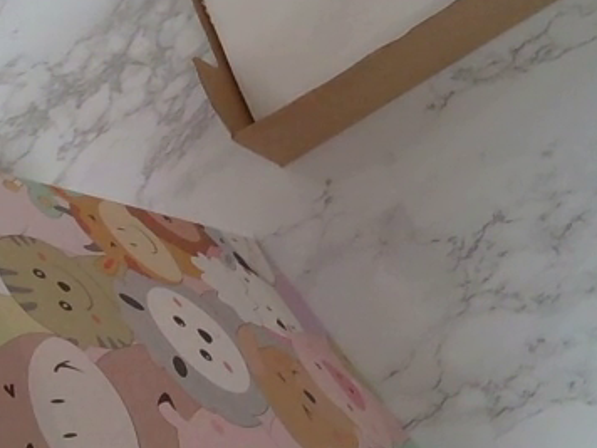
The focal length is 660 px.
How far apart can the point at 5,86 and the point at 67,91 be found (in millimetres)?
80

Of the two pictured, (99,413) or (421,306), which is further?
(421,306)

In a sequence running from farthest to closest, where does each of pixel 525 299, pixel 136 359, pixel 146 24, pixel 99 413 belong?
pixel 146 24
pixel 525 299
pixel 136 359
pixel 99 413

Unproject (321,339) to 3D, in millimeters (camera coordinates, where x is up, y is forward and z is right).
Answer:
(-59, 338, 11)

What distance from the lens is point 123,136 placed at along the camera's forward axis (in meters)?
0.45

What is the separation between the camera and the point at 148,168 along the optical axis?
0.44m

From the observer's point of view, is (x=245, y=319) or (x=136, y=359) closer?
(x=136, y=359)

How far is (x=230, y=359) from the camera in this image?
23.9cm

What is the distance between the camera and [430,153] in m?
0.35

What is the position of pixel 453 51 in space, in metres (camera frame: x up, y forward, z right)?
(0.085, 0.342, 0.075)

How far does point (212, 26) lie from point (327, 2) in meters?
0.08

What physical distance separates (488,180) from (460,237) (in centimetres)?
3.1

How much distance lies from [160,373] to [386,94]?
21.5cm

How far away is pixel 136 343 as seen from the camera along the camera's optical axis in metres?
0.20

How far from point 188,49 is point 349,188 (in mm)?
158

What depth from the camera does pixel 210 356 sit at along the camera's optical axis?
0.750 ft

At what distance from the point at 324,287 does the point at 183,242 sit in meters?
0.10

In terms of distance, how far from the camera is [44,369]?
6.34 inches

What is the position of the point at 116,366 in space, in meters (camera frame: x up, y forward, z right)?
(-0.041, 0.183, -0.052)

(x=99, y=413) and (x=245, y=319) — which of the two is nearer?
(x=99, y=413)

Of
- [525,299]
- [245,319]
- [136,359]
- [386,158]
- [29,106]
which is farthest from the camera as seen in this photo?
[29,106]

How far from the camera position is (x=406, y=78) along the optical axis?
34.8 cm

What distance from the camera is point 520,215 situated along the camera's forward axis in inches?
12.82
